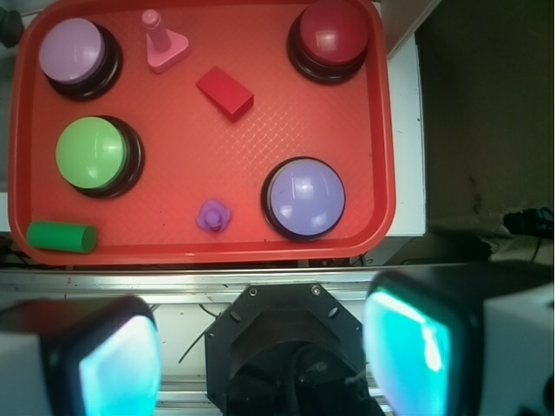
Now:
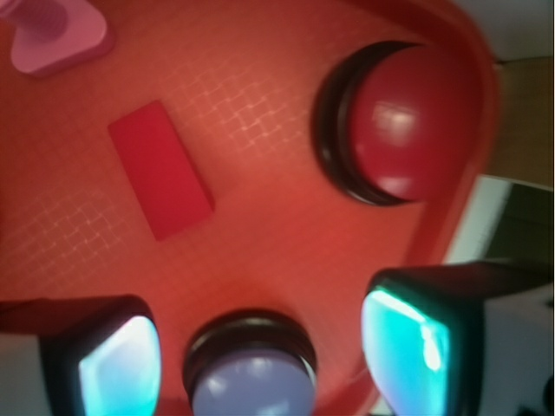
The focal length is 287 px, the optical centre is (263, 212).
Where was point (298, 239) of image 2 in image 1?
[304, 113]
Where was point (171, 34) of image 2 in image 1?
[214, 39]
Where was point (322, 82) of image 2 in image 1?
[287, 37]
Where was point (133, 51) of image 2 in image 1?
[199, 51]
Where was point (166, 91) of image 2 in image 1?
[218, 62]
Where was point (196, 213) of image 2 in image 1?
[246, 95]
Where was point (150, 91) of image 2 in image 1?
[211, 64]
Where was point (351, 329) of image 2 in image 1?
[359, 162]
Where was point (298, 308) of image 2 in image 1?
[319, 153]
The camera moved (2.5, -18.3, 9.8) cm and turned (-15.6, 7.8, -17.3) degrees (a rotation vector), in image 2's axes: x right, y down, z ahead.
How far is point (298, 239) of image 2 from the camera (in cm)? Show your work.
Same point in image 1: (304, 113)
Lens distortion: small
Corrected for the turn = (304, 113) rotated by (15.6, -7.8, 17.3) degrees = (311, 32)
Shift in y = 32 - 239 = -207 px
Pixels from centre = 32 - 212 = -180 px
Depth = (focal length × move down - pixels from centre × move ahead) / shift = (287 × (-18.3) - (-180) × 9.8) / (-207) = (-5252.1 - (-1764)) / (-207) = -3488.1 / (-207) = 16.9 cm
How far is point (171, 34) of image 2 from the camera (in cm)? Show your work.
Same point in image 1: (214, 39)
Lens distortion: too large to triangulate
Estimated depth ≈ 13.3 cm
